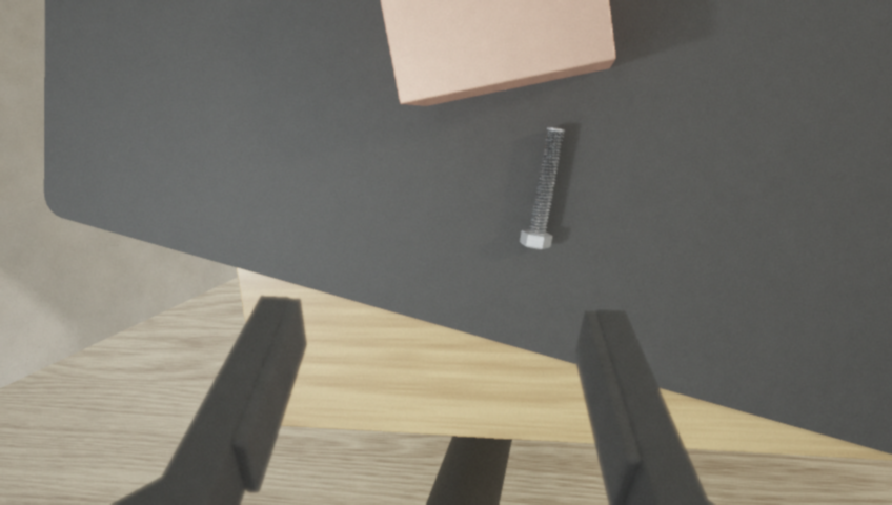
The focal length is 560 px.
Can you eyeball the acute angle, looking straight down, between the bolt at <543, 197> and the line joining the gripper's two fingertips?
~85°

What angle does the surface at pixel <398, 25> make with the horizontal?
~0°

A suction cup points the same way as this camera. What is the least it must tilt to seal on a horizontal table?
~18°

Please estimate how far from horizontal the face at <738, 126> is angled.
~0°

